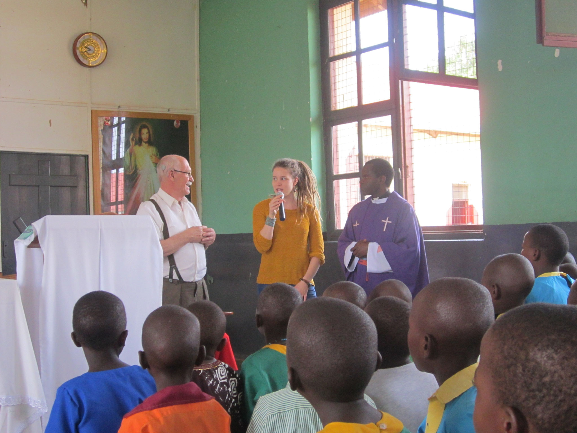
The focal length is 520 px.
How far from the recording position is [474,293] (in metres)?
1.31

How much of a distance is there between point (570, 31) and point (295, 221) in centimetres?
183

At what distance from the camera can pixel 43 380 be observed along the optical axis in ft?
7.13

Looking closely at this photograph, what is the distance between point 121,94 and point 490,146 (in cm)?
443

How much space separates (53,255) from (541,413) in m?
2.13

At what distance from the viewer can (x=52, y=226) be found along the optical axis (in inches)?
90.4

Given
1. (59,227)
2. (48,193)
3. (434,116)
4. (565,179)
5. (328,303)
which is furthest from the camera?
(48,193)

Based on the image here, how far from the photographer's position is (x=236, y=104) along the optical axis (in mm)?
6055

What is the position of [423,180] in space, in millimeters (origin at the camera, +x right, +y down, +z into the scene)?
(1163, -307, 4492)

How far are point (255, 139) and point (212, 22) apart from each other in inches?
67.5

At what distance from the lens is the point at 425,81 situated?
14.0 feet

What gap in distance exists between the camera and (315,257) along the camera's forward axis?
130 inches

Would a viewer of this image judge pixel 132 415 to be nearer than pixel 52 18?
Yes

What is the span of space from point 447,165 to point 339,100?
4.50 ft

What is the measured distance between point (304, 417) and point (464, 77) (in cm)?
358

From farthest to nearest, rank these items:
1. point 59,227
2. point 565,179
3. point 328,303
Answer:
point 565,179 → point 59,227 → point 328,303

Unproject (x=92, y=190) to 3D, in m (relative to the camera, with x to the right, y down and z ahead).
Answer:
(-2.28, -0.30, 6.07)

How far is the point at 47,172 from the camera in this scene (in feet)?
19.2

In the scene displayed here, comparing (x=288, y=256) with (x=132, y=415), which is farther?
(x=288, y=256)

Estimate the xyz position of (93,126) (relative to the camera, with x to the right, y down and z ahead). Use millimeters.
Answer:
(-2286, -1050, 6094)

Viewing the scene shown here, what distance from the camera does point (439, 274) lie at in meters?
3.93

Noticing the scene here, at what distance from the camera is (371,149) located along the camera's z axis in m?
4.85

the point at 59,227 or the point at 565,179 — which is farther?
the point at 565,179
